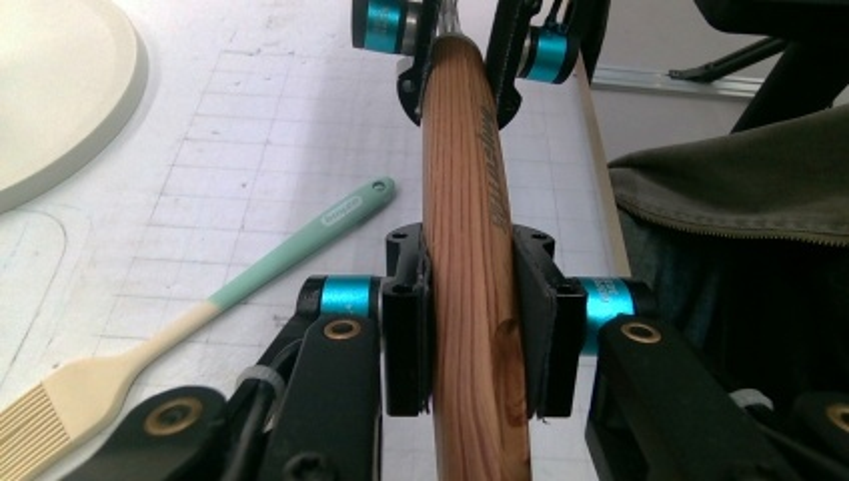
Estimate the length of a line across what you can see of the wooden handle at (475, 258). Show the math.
Actual size ≈ 1.7 cm
Edge pixels: (430, 261), (512, 256)
Apparent size = √((512 − 430)² + (261 − 256)²) = 82 px
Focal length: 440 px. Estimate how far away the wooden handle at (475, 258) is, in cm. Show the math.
Distance from the camera = focal length × actual size ÷ apparent size = 440 × 1.7 ÷ 82 = 9.1 cm
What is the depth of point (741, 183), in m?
0.331
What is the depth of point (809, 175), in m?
0.292
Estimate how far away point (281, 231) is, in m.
0.224
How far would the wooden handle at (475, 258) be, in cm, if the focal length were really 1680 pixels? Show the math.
Distance from the camera = focal length × actual size ÷ apparent size = 1680 × 1.7 ÷ 82 = 34.8 cm
